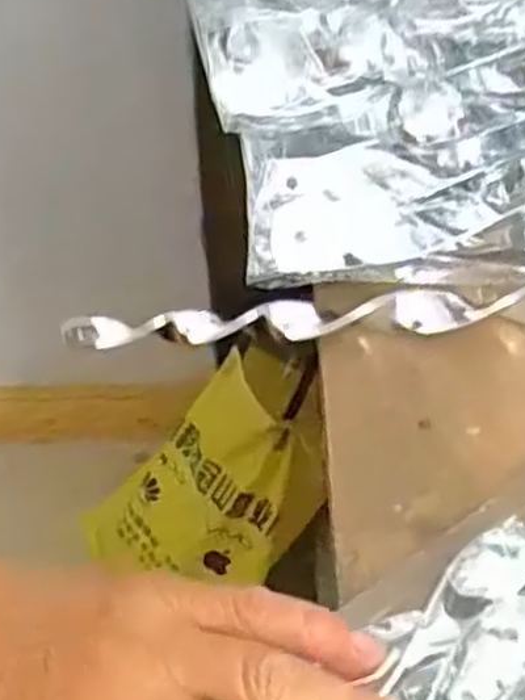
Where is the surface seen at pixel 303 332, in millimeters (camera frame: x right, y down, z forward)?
(15, -6, 333)

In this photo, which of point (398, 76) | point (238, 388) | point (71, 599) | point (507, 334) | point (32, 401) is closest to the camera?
point (71, 599)

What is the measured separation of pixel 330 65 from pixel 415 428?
0.408ft

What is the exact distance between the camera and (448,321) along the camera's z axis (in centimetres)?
33.5

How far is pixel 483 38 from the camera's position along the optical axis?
30.2 cm

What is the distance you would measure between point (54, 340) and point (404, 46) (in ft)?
2.322

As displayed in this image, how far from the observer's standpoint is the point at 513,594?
0.855ft

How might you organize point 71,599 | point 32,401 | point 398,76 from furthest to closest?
1. point 32,401
2. point 398,76
3. point 71,599

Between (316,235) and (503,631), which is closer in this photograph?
(503,631)

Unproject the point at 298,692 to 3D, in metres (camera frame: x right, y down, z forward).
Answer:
(0.009, 0.087, 0.219)

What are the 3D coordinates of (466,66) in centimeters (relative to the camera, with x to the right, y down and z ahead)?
(6.6, -9.1, 30.9)

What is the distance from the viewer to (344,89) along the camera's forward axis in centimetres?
31.3

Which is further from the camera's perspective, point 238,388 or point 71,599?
point 238,388

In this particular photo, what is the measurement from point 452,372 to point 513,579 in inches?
3.65

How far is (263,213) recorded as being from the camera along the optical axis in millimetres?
334

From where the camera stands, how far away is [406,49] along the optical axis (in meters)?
0.300

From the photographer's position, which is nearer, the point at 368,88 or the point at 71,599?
the point at 71,599

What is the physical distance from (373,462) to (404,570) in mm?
39

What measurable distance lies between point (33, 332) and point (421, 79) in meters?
0.693

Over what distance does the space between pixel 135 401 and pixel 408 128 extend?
2.677 feet

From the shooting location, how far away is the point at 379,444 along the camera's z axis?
1.033 ft

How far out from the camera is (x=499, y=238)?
341 mm

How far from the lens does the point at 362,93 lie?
31.3 cm
